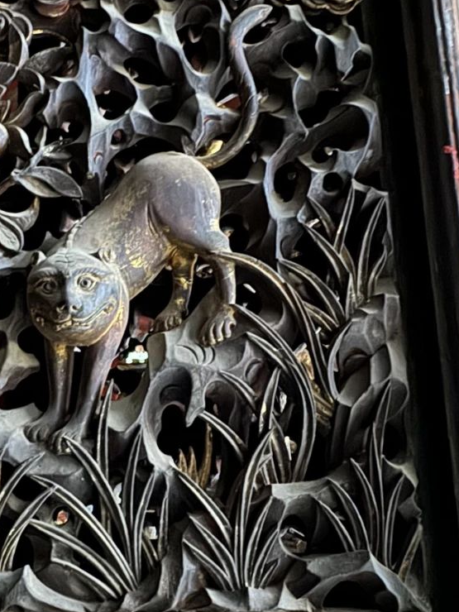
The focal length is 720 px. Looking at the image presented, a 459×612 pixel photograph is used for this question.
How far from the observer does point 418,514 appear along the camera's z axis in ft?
2.91

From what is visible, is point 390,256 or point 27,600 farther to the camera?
point 390,256

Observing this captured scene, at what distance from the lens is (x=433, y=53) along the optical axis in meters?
0.97

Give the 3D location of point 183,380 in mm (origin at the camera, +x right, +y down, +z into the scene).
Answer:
(-61, 94, 906)

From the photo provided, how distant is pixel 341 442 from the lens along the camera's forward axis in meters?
0.91

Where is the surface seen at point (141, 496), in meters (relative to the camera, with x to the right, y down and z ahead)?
(-0.11, 0.23, 0.86)

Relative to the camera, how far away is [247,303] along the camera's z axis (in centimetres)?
98

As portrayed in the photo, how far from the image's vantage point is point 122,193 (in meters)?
0.92

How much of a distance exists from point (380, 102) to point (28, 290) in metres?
0.54

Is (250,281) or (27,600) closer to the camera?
(27,600)

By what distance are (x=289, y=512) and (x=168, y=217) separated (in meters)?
0.39

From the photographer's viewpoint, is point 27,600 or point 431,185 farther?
point 431,185

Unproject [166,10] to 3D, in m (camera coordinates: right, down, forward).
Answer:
(-0.09, -0.42, 1.03)

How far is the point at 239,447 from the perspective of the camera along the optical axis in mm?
892

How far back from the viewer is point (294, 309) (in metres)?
0.94

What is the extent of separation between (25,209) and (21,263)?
0.09m

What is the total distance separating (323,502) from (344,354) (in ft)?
0.60

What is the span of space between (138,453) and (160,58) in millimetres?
546

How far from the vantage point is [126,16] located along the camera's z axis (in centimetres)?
107

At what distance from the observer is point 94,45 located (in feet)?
3.26

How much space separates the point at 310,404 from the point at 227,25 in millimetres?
537
